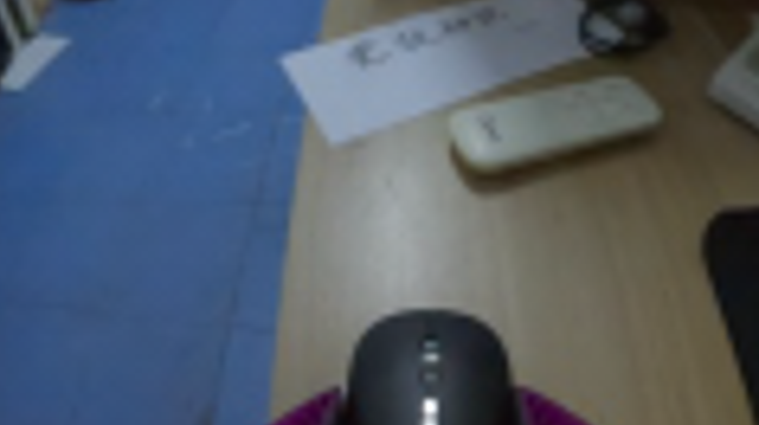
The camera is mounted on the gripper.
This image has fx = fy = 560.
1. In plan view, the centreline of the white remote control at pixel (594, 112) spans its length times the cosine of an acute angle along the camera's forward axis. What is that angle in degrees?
78
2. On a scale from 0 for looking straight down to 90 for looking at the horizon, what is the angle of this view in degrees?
39
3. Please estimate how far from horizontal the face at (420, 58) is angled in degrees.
1
